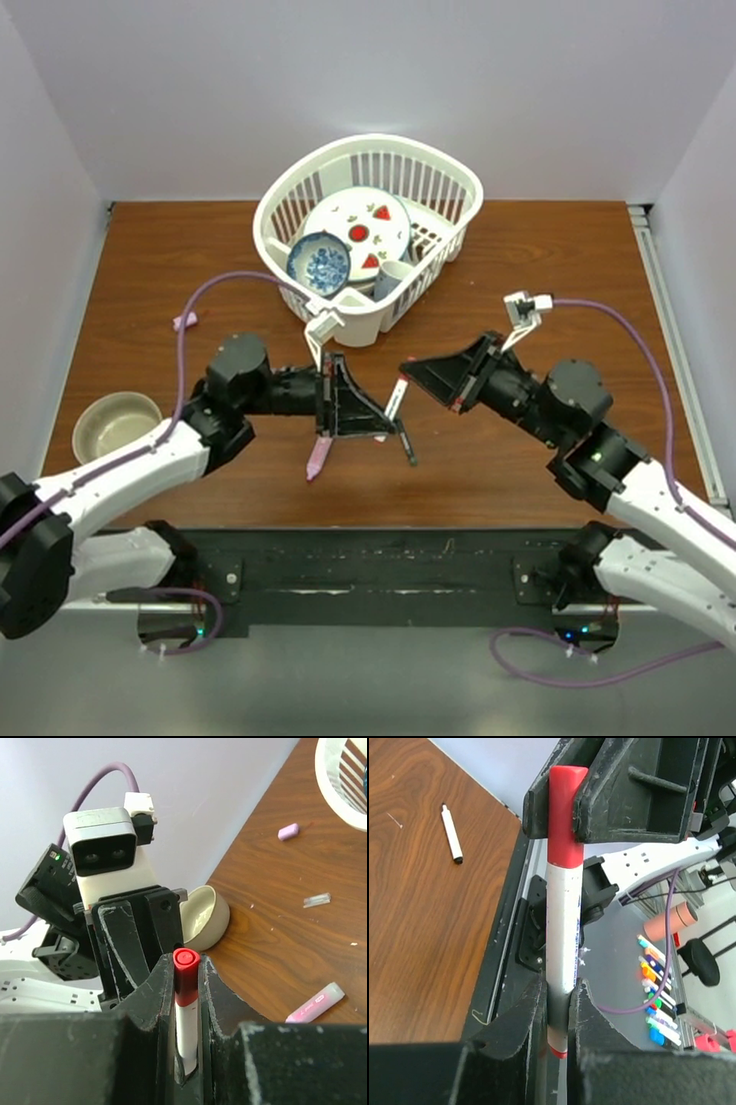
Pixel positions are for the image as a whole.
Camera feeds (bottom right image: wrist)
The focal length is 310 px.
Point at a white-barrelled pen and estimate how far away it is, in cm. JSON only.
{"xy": [560, 911], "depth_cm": 10.9}
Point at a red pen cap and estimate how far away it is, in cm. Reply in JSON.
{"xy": [566, 817], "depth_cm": 9.6}
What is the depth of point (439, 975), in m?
0.357
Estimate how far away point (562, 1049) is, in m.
0.133
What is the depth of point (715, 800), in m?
0.253
